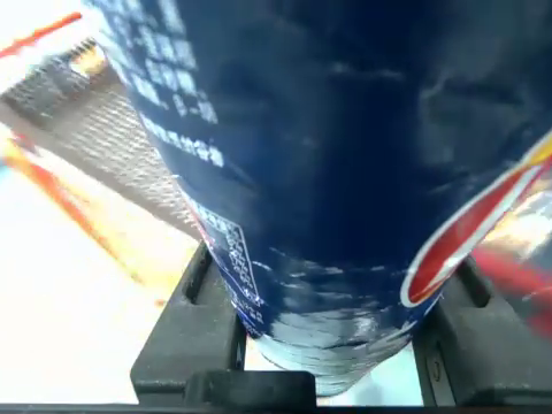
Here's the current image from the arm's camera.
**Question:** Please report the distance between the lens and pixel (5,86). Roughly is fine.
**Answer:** around 54 cm

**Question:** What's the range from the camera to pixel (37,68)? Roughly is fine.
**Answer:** around 56 cm

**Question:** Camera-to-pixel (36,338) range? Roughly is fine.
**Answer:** around 131 cm

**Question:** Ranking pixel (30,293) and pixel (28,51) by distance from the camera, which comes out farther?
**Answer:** pixel (30,293)

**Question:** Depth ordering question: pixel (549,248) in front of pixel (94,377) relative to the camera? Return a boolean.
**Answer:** true

